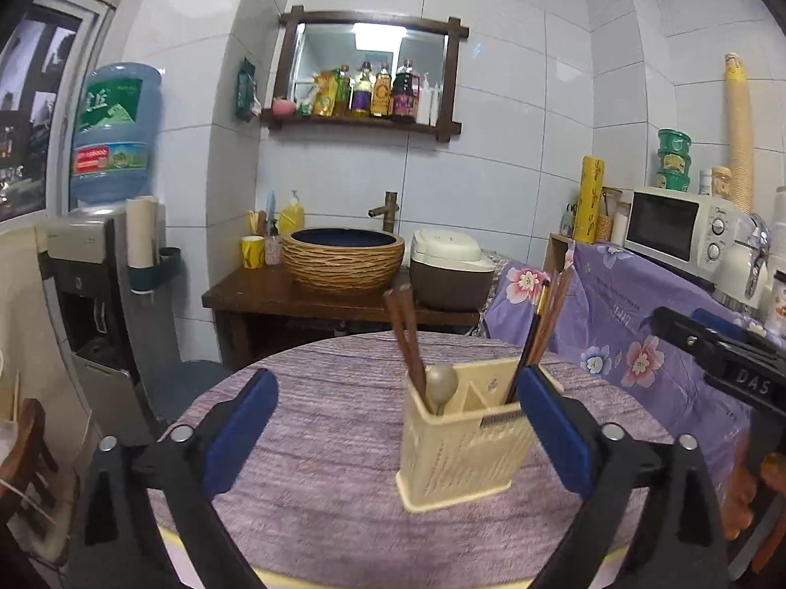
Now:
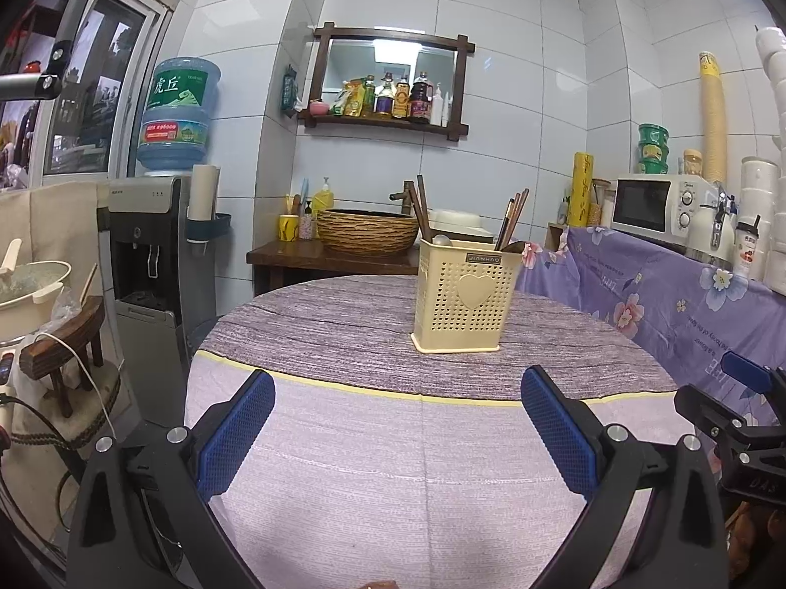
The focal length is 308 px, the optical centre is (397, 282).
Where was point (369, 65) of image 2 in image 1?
[349, 53]
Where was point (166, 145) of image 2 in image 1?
[99, 176]
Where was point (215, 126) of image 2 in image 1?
[159, 141]
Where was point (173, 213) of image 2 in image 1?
[110, 262]
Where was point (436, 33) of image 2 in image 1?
[423, 15]
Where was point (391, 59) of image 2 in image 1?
[371, 47]
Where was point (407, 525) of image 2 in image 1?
out of view
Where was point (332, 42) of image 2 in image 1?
[303, 28]
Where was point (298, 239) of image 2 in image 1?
[265, 266]
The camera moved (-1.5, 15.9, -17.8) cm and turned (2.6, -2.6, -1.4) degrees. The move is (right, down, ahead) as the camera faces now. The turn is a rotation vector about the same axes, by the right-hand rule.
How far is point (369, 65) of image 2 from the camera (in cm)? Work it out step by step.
Match in image 1: (349, 53)
Lens distortion: too large to triangulate
Depth ≈ 121.6 cm
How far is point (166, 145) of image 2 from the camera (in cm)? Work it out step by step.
Match in image 1: (99, 176)
Lens distortion: too large to triangulate
Depth ≈ 67.8 cm
